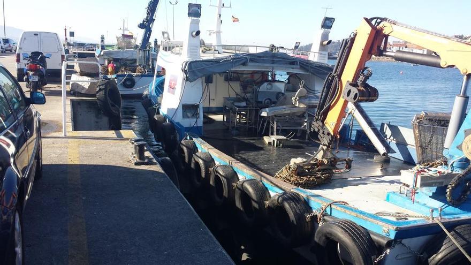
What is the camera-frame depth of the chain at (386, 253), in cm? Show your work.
Edge pixels: (393, 241), (374, 264)
Real span across the line of sight ≈ 34.4 cm
Span in the image = √((393 - 374)² + (264 - 241)²) = 30 px
Focal length ≈ 410 px
Depth = focal length × real span / span in the image = 410 × 34.4 / 30 = 470.1 cm
